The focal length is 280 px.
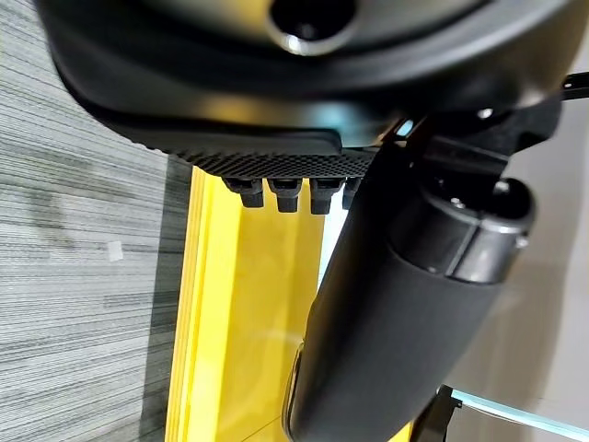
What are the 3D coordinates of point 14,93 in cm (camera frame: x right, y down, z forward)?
(-46.2, -22.8, 42.8)

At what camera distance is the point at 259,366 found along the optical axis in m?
0.702

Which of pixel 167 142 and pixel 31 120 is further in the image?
pixel 31 120

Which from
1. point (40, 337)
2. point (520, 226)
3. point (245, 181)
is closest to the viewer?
point (520, 226)

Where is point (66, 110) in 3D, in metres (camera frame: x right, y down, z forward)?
(-0.420, -0.223, 0.485)

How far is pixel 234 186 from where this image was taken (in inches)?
6.18

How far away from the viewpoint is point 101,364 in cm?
58.4

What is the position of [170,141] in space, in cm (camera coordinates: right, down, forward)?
(-3.4, -2.4, 6.9)

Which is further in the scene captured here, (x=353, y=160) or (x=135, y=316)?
(x=135, y=316)

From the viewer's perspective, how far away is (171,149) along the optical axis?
7.6 centimetres

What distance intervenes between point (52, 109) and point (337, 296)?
64.1cm

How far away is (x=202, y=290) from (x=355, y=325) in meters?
0.521

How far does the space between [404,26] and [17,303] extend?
2.208 ft

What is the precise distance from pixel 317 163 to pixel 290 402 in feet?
0.253

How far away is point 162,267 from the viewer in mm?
667

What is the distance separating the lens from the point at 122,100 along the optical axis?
0.055m

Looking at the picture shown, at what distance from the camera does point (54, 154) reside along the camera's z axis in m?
0.482

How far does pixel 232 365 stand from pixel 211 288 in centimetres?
19.8

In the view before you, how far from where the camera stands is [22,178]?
1.484 ft

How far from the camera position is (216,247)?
54.9cm

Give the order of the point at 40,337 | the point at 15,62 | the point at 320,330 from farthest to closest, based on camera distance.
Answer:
the point at 40,337, the point at 15,62, the point at 320,330

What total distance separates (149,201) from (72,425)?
0.476m

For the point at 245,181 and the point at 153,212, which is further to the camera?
the point at 153,212
